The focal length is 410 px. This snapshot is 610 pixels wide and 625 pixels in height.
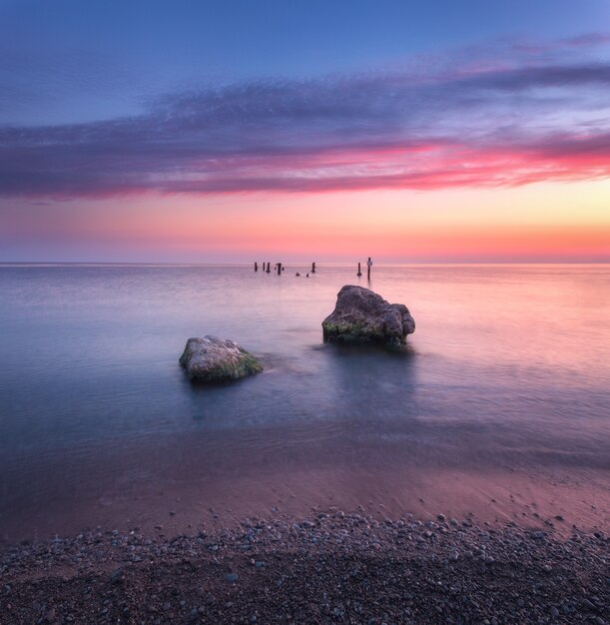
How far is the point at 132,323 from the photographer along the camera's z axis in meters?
23.3

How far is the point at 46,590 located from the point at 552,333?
2261cm

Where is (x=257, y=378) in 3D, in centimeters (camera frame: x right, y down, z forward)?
(-145, 201, 1247)

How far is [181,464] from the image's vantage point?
23.2 ft

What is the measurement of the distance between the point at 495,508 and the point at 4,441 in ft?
28.8

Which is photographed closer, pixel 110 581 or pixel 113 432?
pixel 110 581

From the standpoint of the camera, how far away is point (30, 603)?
13.1ft

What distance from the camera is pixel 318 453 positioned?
7.53 m

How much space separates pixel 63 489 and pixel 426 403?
7.96 meters

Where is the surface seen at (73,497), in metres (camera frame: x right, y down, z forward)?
(-3.41, 2.73, 6.05)

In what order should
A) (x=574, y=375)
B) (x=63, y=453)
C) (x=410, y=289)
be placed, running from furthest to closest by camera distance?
(x=410, y=289) → (x=574, y=375) → (x=63, y=453)

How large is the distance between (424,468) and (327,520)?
7.70 feet

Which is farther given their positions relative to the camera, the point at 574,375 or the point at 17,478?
the point at 574,375

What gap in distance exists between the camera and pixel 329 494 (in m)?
6.12

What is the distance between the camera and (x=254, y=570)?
14.5 feet

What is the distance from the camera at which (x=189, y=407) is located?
10.0m

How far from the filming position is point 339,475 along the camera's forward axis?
6.70 meters

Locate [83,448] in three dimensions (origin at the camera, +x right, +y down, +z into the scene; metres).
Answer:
(-4.15, 2.55, 7.70)

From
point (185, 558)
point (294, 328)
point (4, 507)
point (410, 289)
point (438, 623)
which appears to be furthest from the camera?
point (410, 289)

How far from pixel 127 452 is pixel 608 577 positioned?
23.7ft

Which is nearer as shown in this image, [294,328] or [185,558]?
[185,558]

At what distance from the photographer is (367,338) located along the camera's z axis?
58.6 ft

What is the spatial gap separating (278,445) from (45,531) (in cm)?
386
